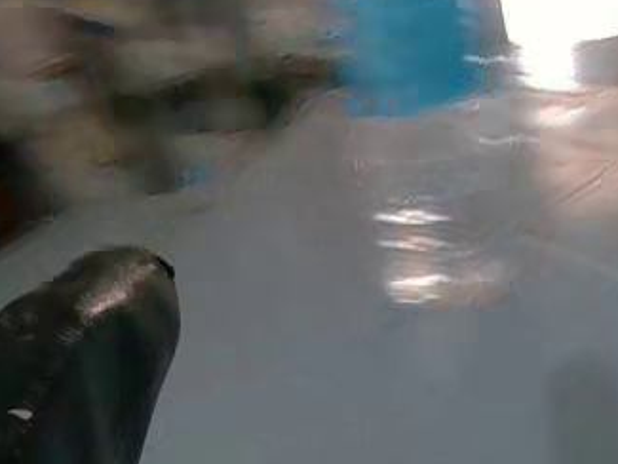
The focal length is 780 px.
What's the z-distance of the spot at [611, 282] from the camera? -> 33 centimetres.
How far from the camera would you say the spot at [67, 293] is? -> 8 centimetres.
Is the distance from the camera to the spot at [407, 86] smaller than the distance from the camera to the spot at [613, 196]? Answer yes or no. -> Yes.
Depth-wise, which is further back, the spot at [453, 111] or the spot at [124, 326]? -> The spot at [453, 111].
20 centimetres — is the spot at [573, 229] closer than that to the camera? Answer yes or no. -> No.
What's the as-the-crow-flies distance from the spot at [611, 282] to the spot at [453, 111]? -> 10 centimetres.
